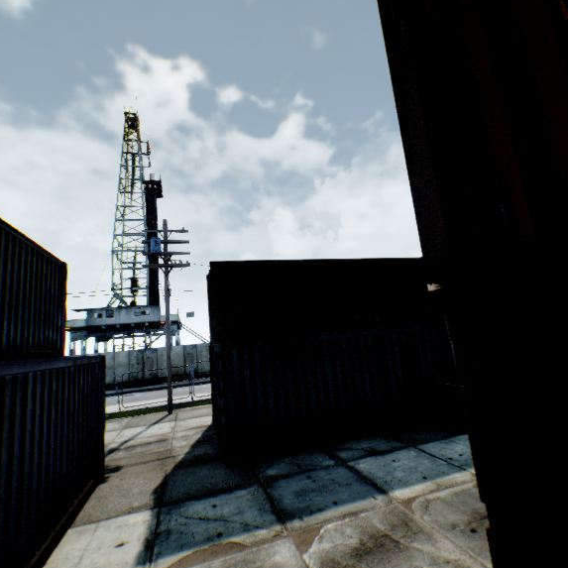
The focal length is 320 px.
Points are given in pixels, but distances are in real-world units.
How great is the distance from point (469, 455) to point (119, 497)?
25.2 feet

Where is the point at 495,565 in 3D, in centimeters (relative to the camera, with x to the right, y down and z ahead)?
(113, 150, 168)

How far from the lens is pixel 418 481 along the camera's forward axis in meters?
6.13

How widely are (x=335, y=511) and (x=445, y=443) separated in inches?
160

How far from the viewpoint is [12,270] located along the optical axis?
23.6 ft

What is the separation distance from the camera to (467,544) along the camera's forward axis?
13.9 feet

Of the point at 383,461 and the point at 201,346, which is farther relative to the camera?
the point at 201,346

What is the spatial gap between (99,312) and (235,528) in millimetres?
33714

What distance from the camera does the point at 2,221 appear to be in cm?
679

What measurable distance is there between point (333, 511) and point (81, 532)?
437cm

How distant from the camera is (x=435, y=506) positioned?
17.2 ft

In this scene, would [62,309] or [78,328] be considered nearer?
[62,309]

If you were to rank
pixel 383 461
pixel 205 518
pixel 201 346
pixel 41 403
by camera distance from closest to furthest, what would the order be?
1. pixel 41 403
2. pixel 205 518
3. pixel 383 461
4. pixel 201 346

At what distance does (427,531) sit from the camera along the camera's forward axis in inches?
181

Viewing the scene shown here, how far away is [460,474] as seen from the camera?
6.23 metres

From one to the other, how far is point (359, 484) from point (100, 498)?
18.0ft

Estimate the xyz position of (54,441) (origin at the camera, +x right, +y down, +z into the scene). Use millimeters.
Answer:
(-3852, 2642, 5413)

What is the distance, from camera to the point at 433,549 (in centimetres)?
422

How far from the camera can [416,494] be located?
18.6 feet

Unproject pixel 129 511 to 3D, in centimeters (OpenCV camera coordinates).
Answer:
(-297, 437, 620)

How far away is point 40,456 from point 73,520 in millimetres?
2063

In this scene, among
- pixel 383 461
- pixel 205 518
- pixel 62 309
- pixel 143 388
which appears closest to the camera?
pixel 205 518

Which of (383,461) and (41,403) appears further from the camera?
(383,461)
